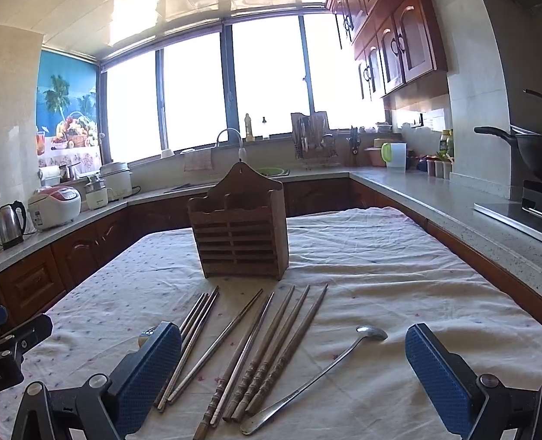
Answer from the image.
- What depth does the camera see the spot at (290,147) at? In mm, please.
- 1979 mm
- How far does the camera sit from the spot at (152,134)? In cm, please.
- 223.2 cm
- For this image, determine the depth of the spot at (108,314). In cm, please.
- 35.1 cm
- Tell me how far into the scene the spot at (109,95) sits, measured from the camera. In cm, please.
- 214.8 cm
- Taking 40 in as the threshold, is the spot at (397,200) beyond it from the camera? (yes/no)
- no
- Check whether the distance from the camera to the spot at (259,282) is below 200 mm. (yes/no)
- no
